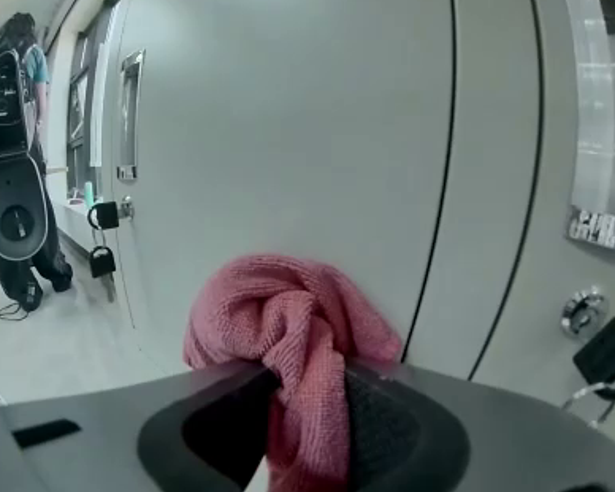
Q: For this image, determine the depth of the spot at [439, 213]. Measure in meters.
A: About 0.076 meters.
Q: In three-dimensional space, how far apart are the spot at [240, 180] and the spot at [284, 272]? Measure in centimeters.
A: About 5.0 centimeters.
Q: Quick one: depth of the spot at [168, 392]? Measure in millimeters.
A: About 65 millimeters.
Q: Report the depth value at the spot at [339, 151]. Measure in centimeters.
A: About 8.7 centimeters.
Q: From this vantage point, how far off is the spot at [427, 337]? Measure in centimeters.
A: About 8.9 centimeters.
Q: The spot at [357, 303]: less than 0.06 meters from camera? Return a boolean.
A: False
